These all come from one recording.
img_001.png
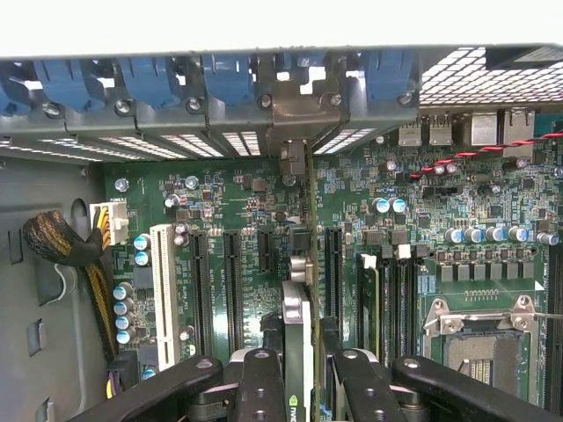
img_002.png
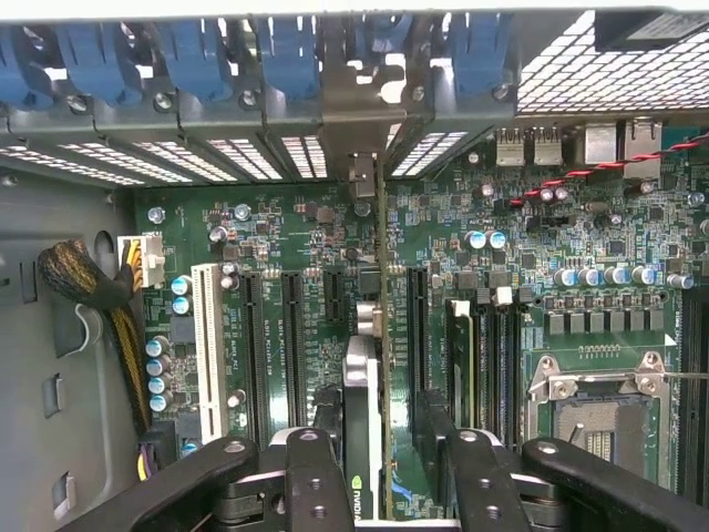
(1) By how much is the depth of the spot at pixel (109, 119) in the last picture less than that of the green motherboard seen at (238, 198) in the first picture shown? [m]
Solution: 0.106 m
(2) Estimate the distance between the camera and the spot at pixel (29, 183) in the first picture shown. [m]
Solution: ~0.150 m
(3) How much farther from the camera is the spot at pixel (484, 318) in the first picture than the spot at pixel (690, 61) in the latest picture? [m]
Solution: 0.083 m
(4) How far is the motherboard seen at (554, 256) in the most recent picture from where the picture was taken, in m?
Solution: ~0.219 m
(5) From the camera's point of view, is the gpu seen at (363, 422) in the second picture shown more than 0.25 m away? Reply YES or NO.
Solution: NO
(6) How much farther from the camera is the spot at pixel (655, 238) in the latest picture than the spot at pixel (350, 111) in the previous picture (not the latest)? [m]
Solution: 0.119 m
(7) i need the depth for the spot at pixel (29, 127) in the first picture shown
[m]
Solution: ~0.098 m
